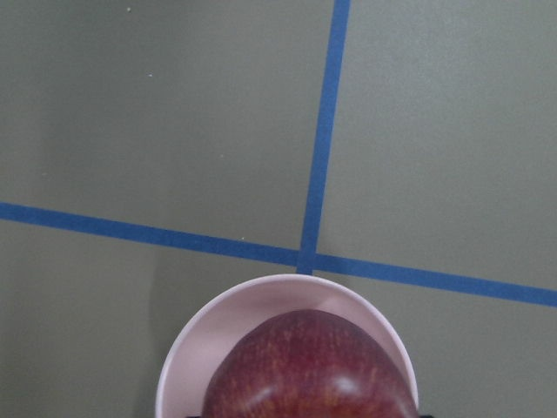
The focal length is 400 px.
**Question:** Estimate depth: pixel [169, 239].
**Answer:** Approximately 23.9 cm.

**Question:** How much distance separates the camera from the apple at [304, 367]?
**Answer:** Roughly 16.2 cm from the viewpoint.

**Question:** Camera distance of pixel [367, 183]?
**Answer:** 24.5 cm.

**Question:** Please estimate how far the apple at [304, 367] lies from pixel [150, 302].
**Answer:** Close to 11.4 cm.

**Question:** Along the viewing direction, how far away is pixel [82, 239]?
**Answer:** Estimated at 23.8 cm.

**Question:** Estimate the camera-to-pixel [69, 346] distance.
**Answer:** The camera is 23.5 cm from pixel [69, 346].

